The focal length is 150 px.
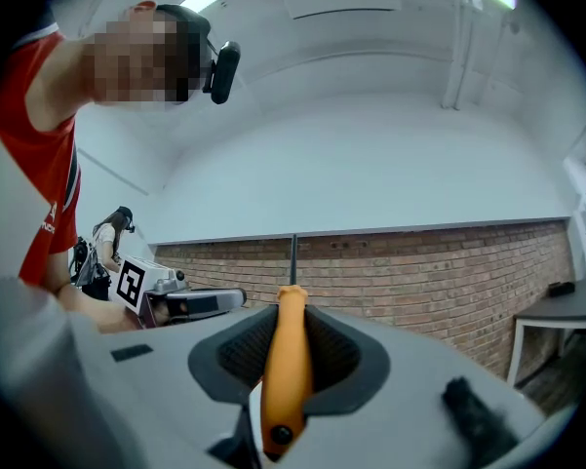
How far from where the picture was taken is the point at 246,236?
1.002 m

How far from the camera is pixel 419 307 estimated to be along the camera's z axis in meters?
0.652

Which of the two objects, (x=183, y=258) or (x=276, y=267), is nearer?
(x=276, y=267)

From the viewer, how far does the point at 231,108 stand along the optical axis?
150.7 cm

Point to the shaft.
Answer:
(293, 259)

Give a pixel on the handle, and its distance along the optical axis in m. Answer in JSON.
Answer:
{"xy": [287, 364], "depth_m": 0.073}

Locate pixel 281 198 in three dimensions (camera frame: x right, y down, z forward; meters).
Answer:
(-0.082, -0.255, 1.015)

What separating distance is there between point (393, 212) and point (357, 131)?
2.600 feet

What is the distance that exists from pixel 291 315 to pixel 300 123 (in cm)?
166.9

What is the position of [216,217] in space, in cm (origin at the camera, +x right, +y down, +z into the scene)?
(-64.7, -14.1, 115.9)

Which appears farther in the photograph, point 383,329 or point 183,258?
point 183,258

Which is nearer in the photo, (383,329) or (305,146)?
(383,329)

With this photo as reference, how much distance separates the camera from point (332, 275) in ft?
2.882

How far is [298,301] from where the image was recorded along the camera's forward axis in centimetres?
10.0

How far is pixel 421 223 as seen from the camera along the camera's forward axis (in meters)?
0.678

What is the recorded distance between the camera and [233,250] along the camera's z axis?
1.172m

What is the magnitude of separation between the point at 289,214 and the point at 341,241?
388mm

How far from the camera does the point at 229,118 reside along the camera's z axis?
164.2cm

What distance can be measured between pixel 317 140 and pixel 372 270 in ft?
3.579
